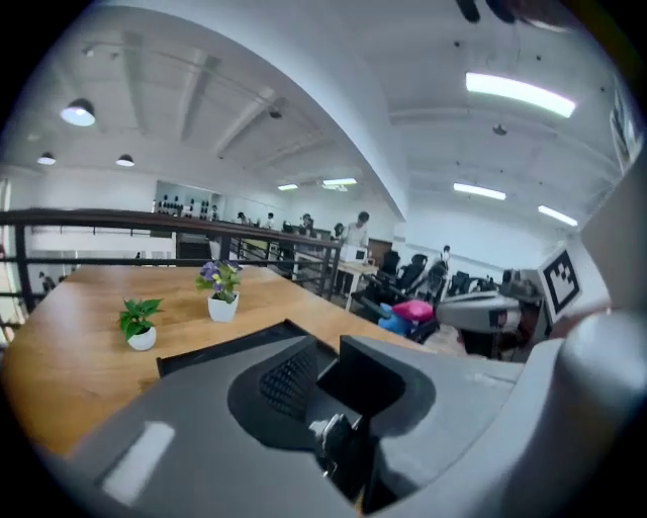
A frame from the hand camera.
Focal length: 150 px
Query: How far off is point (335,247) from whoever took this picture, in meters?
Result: 1.713
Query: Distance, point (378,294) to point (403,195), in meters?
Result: 2.924
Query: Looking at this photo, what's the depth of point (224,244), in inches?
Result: 32.2
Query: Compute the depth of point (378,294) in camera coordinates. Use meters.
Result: 1.713
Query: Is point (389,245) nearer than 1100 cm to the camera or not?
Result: yes
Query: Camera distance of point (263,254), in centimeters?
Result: 299.4
